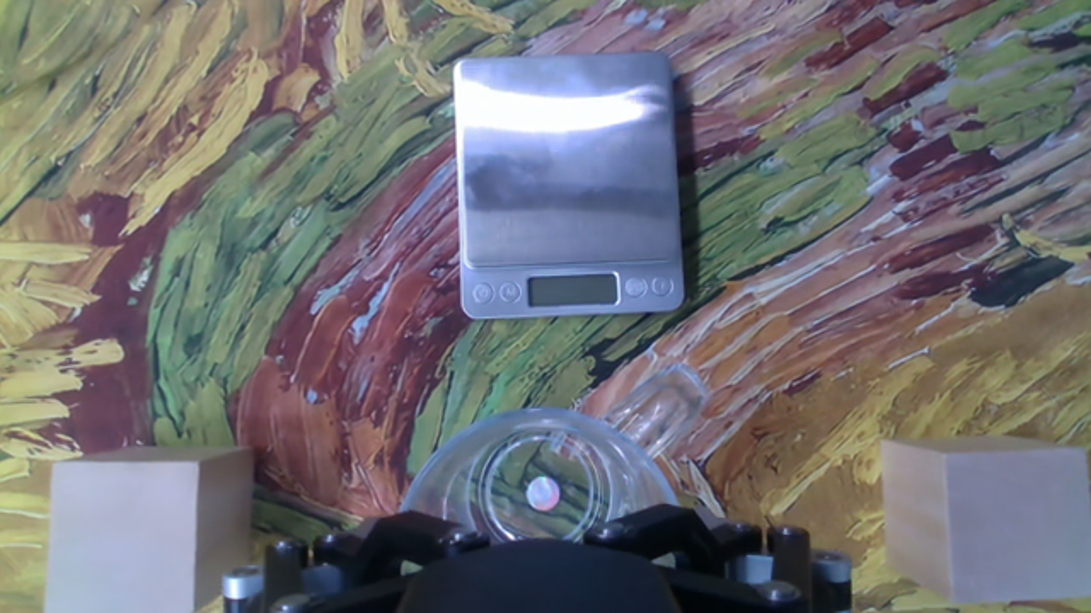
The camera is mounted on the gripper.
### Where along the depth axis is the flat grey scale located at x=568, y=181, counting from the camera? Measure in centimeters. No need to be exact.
About 37 centimeters from the camera.

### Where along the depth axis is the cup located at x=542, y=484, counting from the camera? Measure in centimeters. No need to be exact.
About 36 centimeters from the camera.

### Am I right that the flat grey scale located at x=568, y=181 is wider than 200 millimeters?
nope

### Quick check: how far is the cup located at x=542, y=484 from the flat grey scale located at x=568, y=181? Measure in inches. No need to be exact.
Looks like 6 inches.

